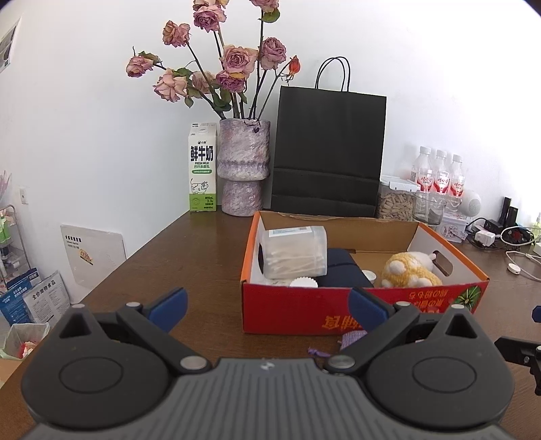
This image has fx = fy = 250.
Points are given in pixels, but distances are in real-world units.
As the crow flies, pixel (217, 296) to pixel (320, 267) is 144 mm.
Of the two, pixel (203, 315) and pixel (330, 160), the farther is pixel (330, 160).
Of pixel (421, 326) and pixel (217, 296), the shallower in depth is pixel (421, 326).
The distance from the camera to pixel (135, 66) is 442 mm.
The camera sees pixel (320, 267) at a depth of 329 mm.
